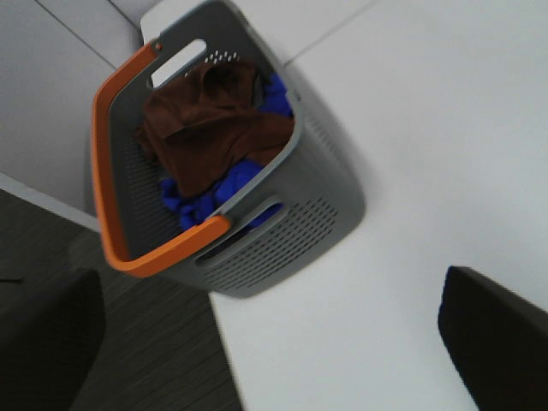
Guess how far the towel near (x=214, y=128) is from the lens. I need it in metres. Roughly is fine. 0.58 metres
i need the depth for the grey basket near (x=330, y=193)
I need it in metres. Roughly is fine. 0.45 metres
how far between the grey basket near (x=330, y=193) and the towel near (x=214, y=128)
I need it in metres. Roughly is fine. 0.21 metres
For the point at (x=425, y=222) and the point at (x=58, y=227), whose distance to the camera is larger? The point at (x=58, y=227)
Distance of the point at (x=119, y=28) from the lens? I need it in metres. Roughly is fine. 1.10 metres
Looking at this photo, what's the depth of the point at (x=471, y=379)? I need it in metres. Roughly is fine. 0.11 metres
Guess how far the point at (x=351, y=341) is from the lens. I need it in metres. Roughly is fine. 0.47 metres
